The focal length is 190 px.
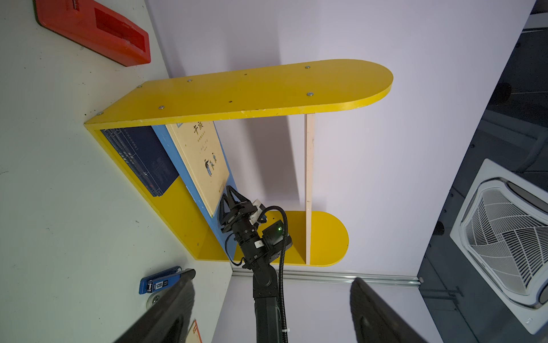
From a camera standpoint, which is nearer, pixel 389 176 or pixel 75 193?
pixel 75 193

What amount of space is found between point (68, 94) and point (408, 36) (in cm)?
75.2

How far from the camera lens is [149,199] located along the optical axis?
1.620 ft

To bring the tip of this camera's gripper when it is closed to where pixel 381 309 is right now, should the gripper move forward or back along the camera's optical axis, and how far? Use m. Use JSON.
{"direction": "back", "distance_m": 0.024}

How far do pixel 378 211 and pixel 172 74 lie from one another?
2.869 ft

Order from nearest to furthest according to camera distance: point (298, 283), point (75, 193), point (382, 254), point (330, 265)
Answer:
point (75, 193)
point (330, 265)
point (382, 254)
point (298, 283)

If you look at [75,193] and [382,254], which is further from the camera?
[382,254]

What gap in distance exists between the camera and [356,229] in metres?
0.823

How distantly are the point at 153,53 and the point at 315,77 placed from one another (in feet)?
1.509

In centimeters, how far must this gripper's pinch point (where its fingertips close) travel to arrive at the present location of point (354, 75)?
35.3

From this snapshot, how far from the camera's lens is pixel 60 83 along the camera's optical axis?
322 millimetres

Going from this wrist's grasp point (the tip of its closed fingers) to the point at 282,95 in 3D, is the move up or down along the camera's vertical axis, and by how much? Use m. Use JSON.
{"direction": "up", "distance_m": 0.173}

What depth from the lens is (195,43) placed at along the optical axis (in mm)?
562

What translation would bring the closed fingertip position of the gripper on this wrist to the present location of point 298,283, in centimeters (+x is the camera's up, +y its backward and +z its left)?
(-46.4, -87.7, -13.8)

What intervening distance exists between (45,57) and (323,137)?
63.6 cm

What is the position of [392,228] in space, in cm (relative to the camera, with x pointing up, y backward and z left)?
(-20.8, -79.7, -50.6)

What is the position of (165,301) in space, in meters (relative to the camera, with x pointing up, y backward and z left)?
(-0.046, -0.075, 0.041)

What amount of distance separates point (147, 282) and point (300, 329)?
0.673m

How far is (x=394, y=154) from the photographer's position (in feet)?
2.116

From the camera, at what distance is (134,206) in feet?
1.510

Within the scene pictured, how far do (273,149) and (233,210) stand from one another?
11.20 inches

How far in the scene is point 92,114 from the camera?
14.52 inches

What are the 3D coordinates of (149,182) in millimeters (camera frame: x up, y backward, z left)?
(-16, -463, 293)

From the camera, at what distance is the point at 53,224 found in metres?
0.309

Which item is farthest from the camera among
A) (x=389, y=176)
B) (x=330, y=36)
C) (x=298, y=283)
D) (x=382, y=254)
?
(x=298, y=283)

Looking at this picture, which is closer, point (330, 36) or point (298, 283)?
point (330, 36)

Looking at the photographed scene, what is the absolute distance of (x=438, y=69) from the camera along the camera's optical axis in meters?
0.517
